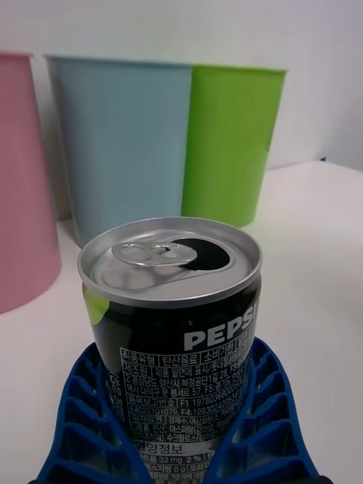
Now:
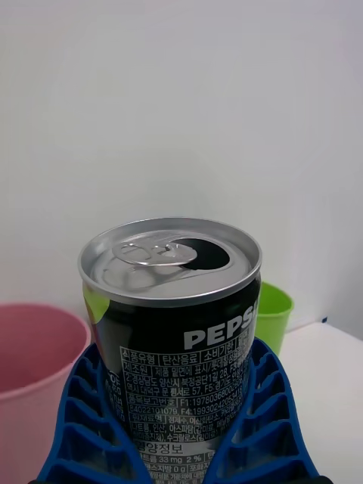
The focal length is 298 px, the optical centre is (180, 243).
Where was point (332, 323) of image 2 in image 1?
[331, 160]
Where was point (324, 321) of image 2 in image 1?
[322, 159]
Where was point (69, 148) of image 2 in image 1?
out of view
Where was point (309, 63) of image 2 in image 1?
out of view
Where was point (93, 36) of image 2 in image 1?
out of view
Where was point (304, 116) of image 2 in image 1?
out of view
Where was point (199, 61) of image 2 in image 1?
out of view
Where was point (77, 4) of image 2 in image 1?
out of view
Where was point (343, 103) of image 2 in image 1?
out of view
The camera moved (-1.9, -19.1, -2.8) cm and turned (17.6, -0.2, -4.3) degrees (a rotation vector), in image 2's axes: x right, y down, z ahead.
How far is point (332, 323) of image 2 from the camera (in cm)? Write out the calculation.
Match in image 1: (331, 160)
Lens distortion: small
Corrected for the turn = (331, 160) rotated by (-17.6, 0.2, 4.3) degrees = (330, 265)
Shift in y = 265 - 323 = -58 px
Pixels from centre = 265 - 243 = 22 px
Depth = (focal length * move down - pixels from centre * move ahead) / shift = (298 * (-19.1) - 22 * (-2.8)) / (-58) = (-5691.8 - (-61.6)) / (-58) = -5630.2 / (-58) = 97.1 cm
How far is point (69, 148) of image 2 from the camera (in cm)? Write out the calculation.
Match in image 1: out of view, so can't triangulate
Depth by eye ~ 37.2 cm
